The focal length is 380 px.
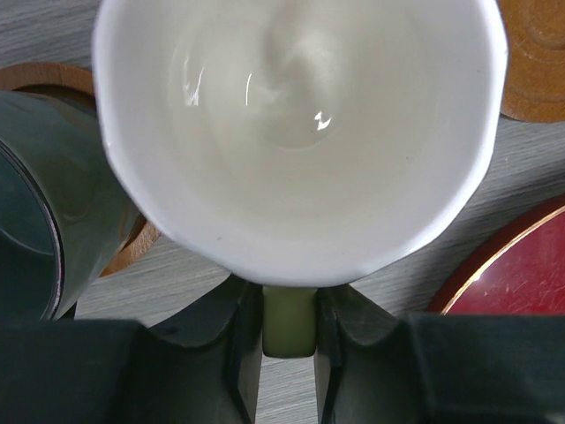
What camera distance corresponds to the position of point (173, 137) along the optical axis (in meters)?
0.089

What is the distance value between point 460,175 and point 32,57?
20.2 cm

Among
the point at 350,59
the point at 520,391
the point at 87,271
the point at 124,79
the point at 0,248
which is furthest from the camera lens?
the point at 0,248

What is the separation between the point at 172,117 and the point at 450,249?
0.181 meters

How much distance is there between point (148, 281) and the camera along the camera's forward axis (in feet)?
0.722

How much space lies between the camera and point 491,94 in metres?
0.076

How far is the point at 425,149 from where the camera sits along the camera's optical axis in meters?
0.085

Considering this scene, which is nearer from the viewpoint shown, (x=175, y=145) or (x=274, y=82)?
(x=175, y=145)

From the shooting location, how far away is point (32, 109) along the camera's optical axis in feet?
0.431

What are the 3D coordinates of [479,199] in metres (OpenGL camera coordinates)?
(0.109, 0.007, -0.208)

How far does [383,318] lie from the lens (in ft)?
0.269

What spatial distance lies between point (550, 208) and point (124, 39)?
0.205 metres

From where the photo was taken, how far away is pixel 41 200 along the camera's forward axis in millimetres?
109

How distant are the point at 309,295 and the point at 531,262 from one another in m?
0.175

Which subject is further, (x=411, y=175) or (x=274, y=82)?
(x=274, y=82)

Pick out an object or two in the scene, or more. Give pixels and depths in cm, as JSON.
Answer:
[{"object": "pale yellow cup", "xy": [298, 132], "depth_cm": 11.5}]

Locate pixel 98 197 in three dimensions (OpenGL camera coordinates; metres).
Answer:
(-0.066, 0.005, -0.139)

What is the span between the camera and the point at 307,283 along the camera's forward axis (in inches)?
3.34
